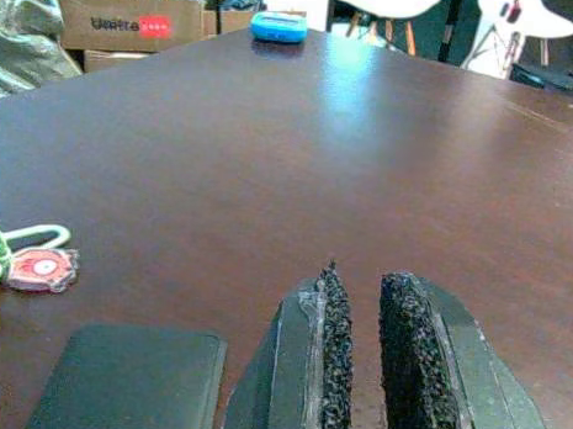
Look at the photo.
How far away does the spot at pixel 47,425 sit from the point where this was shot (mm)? 185 mm.
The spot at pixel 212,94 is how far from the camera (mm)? 508 mm.
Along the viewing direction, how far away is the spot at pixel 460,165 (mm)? 419 mm.
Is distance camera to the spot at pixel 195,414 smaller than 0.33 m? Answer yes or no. Yes.
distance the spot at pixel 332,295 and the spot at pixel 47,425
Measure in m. 0.147 m.
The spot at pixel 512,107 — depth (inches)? 22.6 in.
